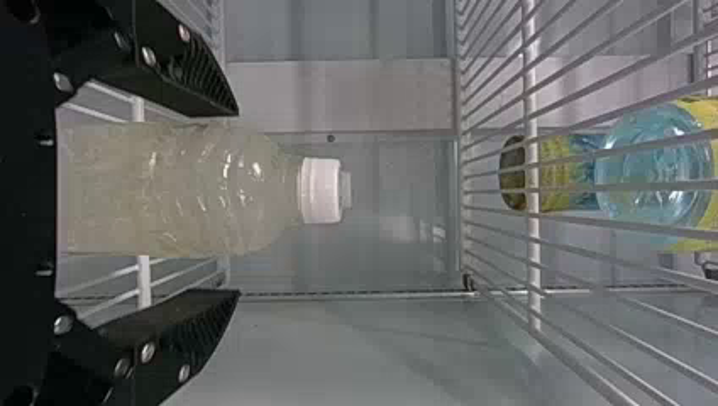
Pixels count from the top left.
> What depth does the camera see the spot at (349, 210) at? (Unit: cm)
The camera is 45.2 centimeters from the spot at (349, 210).
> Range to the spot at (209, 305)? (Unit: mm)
It's 156 millimeters away.
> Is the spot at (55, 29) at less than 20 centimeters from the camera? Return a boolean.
true
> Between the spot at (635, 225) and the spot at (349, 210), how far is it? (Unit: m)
Around 0.326 meters.
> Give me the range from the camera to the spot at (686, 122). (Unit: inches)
Looks like 5.7 inches.
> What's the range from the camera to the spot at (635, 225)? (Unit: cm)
About 15.4 centimeters from the camera.
